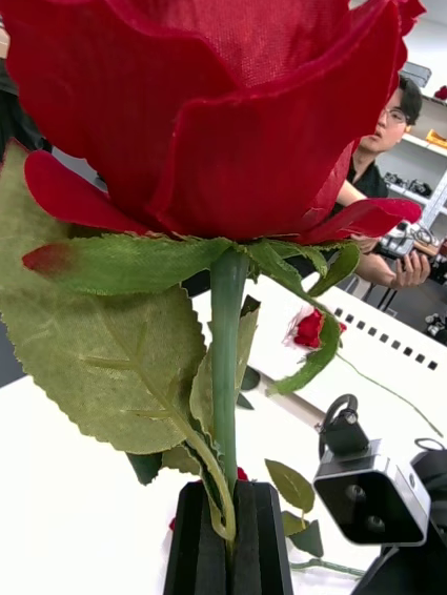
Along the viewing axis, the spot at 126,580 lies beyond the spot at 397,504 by 16.3 cm.
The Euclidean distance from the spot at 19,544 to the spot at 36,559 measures 2.0 cm.
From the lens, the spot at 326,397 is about 64.7 cm away.
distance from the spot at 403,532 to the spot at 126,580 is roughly 26.0 cm
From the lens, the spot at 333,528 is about 46.5 cm away.
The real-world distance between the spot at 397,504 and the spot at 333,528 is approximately 33.1 cm.
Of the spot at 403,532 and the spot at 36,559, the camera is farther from the spot at 36,559.
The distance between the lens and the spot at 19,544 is 34.2 cm.
